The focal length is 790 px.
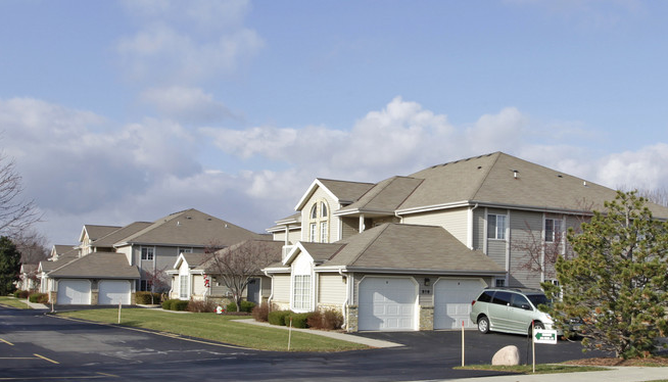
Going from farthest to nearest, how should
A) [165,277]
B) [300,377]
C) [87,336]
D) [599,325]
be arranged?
[165,277]
[87,336]
[599,325]
[300,377]

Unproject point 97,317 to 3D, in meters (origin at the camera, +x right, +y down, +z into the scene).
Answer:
(-13.28, 7.15, 44.64)

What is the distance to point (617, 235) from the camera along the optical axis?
18192 millimetres

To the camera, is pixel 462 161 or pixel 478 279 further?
pixel 462 161

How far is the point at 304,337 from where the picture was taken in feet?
91.3

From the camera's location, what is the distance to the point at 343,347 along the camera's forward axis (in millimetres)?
24959

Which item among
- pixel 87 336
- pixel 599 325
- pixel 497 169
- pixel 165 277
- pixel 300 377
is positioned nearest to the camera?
pixel 300 377

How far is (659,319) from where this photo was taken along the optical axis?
1774 centimetres

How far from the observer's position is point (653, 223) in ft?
59.7

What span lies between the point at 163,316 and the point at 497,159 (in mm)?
19710

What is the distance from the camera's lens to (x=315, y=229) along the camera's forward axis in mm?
43762

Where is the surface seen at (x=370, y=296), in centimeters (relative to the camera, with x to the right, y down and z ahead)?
(146, 423, 3115)

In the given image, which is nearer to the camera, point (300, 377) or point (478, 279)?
point (300, 377)

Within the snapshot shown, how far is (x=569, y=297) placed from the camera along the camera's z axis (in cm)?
1848

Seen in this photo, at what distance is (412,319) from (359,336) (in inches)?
156

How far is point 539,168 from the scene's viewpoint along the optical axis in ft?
138

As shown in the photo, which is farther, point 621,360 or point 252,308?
point 252,308

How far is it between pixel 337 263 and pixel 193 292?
982 inches

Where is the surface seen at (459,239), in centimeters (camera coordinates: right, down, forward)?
(572, 223, 3560)

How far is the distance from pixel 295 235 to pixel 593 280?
110ft

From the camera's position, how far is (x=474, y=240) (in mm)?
35126

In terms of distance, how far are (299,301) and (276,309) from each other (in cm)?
229

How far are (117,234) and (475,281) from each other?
4993cm
